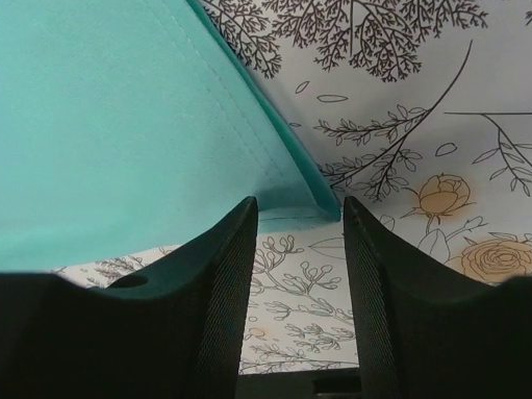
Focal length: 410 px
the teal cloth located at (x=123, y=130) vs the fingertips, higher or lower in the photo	higher
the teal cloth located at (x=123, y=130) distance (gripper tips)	2.8 inches
